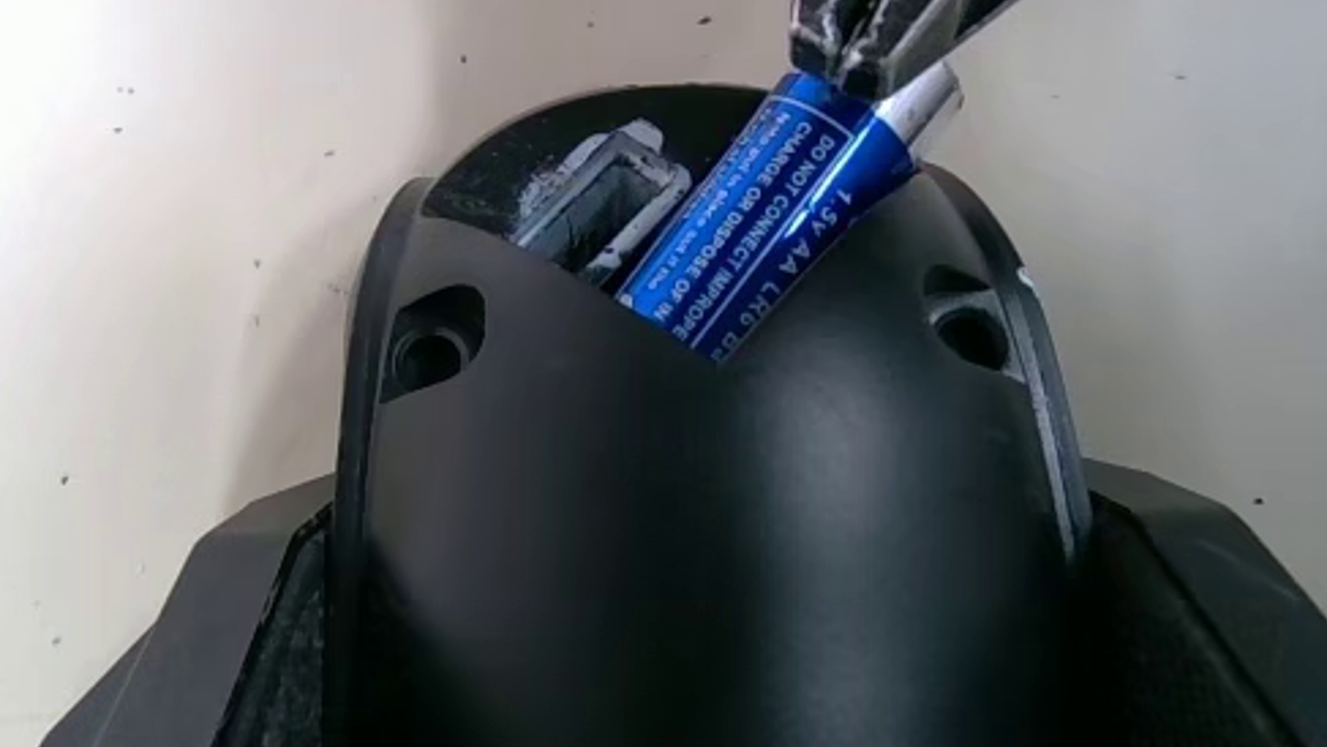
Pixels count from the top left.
the small grey rectangular hollow @ [625, 189] span across:
1.2 centimetres
the battery @ [818, 151] distance from the small grey rectangular hollow @ [625, 189]:
1.6 centimetres
